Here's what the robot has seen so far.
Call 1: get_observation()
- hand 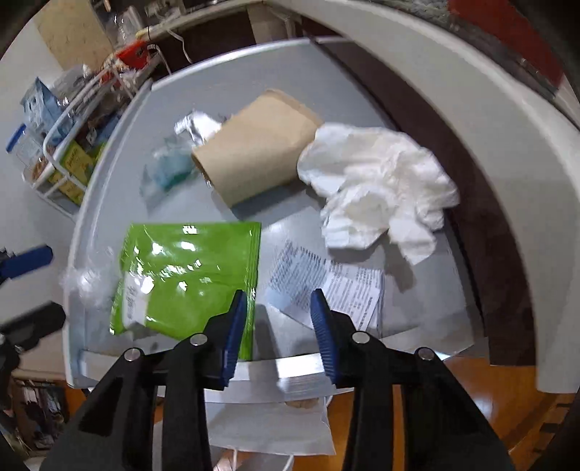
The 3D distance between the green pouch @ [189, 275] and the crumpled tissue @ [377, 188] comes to 12.8 cm.
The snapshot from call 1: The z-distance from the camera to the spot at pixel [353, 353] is 6.9 cm.
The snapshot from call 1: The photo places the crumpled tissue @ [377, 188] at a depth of 11.0 cm.
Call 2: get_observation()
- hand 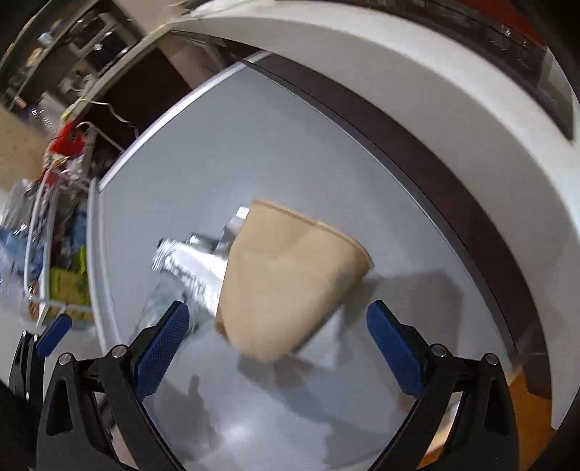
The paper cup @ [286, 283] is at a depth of 11.9 cm.
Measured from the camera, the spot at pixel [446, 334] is 11.5 cm away.
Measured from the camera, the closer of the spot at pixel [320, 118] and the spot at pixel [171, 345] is the spot at pixel [171, 345].
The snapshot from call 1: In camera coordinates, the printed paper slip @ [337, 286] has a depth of 13.0 cm.
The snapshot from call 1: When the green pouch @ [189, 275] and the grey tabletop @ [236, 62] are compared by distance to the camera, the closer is the green pouch.
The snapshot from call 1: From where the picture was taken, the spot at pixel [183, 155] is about 18.6 cm away.
